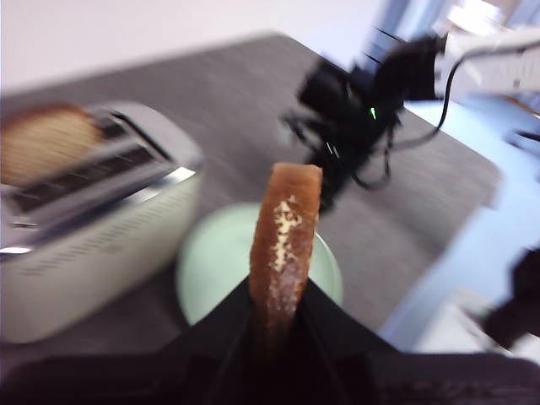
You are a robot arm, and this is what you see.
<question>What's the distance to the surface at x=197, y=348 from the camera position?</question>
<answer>~8.0 cm</answer>
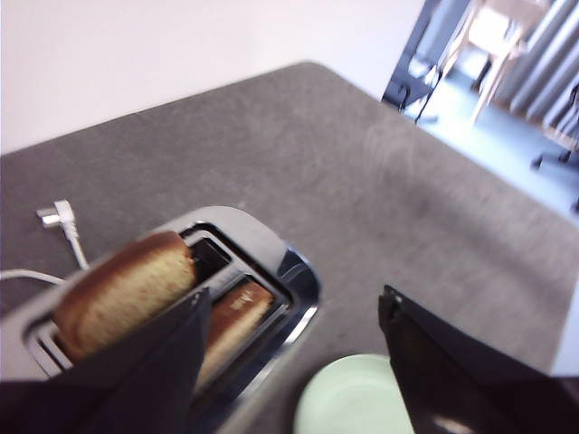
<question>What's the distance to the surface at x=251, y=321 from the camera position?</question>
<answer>~32.6 cm</answer>
